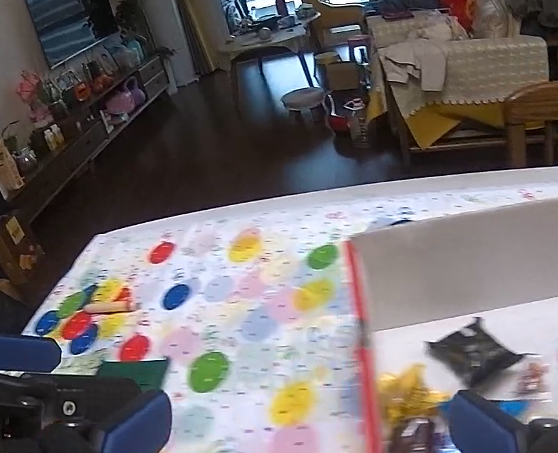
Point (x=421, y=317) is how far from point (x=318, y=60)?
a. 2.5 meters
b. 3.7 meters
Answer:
b
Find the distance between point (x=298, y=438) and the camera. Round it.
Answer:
0.4 meters
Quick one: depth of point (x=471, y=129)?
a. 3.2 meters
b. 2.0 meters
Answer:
b
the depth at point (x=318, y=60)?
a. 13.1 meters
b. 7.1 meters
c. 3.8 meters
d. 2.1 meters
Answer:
c
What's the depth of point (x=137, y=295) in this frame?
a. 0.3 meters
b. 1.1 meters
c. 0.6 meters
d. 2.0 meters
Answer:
c
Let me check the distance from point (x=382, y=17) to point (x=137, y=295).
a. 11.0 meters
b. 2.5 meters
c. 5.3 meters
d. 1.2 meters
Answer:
b
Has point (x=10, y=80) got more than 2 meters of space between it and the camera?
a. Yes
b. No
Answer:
a
